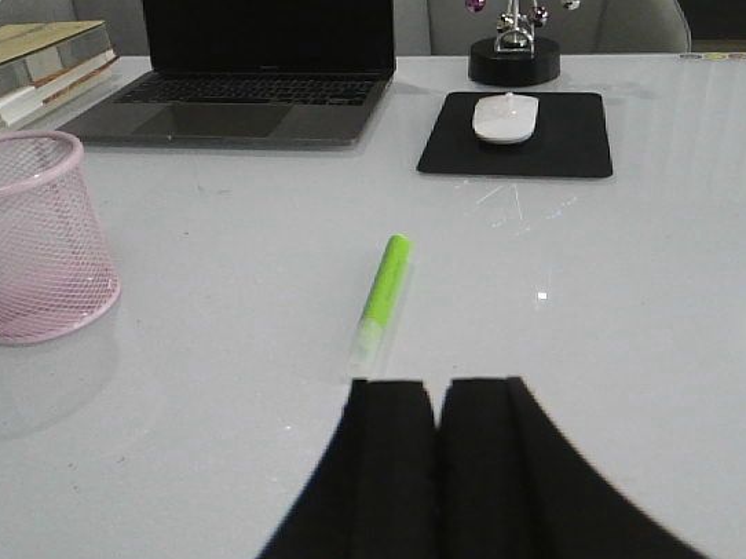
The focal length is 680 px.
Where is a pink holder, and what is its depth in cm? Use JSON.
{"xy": [37, 240], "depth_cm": 37.6}
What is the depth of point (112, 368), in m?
0.377
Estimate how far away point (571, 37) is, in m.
0.983
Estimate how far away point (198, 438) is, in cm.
33.1
